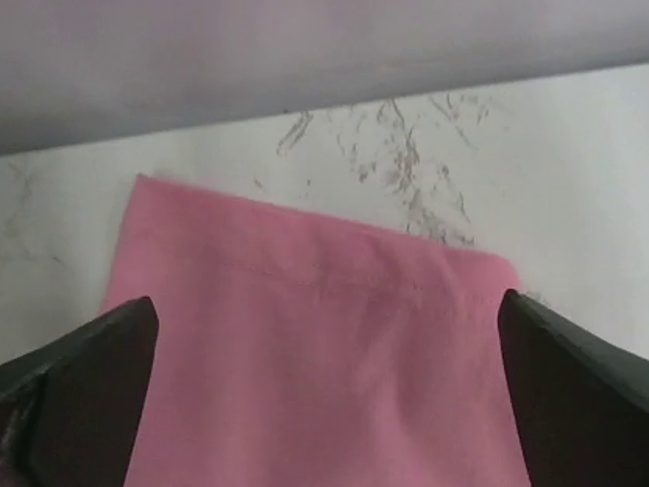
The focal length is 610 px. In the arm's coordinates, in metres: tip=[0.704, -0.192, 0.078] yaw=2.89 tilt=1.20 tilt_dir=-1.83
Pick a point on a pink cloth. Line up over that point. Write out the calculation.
Pink cloth: pixel (328, 461)
Going straight down, the gripper lands at: (326, 342)
Gap right in the image ≈ 0.000 m
Gap up in the image ≈ -0.035 m
Image right, in the arm's axes = (cos(yaw), sin(yaw)) = (cos(2.89), sin(2.89)) = (-0.969, 0.249)
Image up, in the arm's axes = (-sin(yaw), cos(yaw)) = (-0.249, -0.969)
Move = gap right × image right + gap up × image up = 0.000 × (-0.969, 0.249) + (-0.035) × (-0.249, -0.969) = (0.009, 0.034) m
Target = tip + move = (0.704, -0.192) + (0.009, 0.034) = (0.713, -0.158) m
Distance to move = √(0.009² + 0.034²) = 0.035 m
Lined up before the move (within 0.02 m)? 0.035 ≥ 0.02, so no
